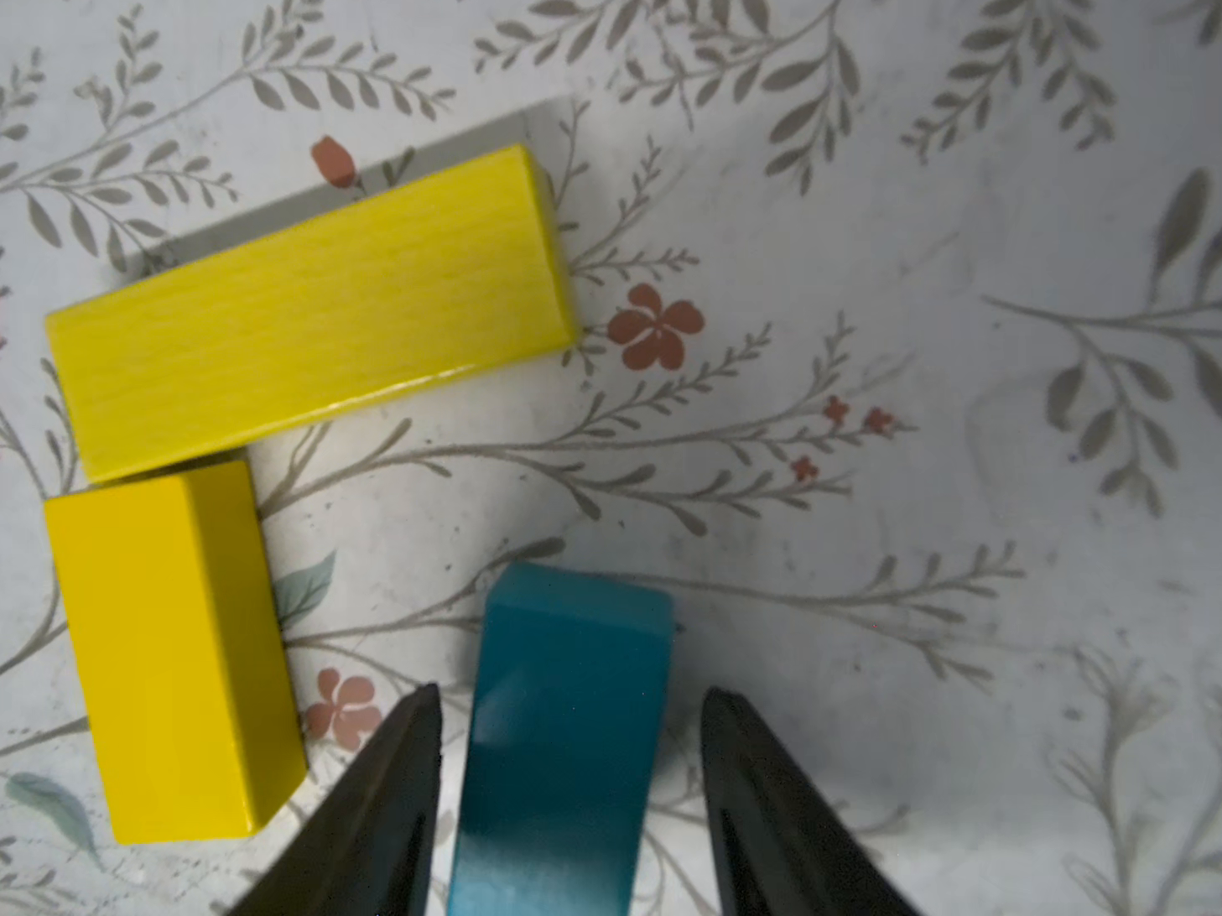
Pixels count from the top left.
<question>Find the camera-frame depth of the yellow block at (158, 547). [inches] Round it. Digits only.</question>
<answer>4</answer>
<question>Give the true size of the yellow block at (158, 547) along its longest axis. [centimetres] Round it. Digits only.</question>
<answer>6</answer>
